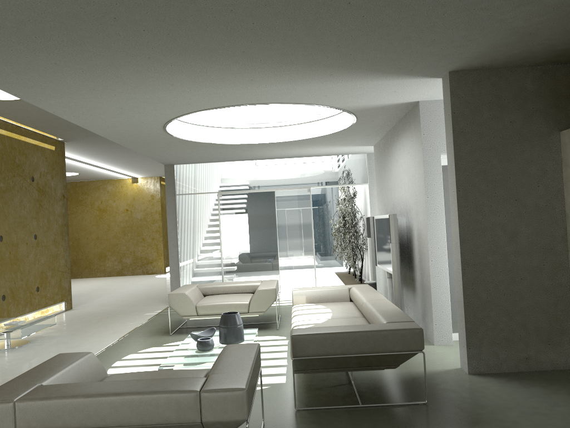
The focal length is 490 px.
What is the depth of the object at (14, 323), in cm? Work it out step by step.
Edges: (0, 323), (23, 324)
True span ~ 30.3 cm
Span in pixels = sqrt((23 - 0)**2 + (324 - 323)**2) = 23 px
Depth = focal length * true span / span in pixels = 490 * 30.3 / 23 = 645.5 cm
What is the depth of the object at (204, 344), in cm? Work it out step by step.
Edges: (196, 344), (214, 344)
True span ~ 17.9 cm
Span in pixels = 214 - 196 = 18 px
Depth = focal length * true span / span in pixels = 490 * 17.9 / 18 = 487.3 cm
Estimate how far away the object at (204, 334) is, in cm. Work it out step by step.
Edges: (191, 336), (215, 330)
True span ~ 27.7 cm
Span in pixels = sqrt((215 - 191)**2 + (336 - 330)**2) = 25 px
Depth = focal length * true span / span in pixels = 490 * 27.7 / 25 = 542.9 cm
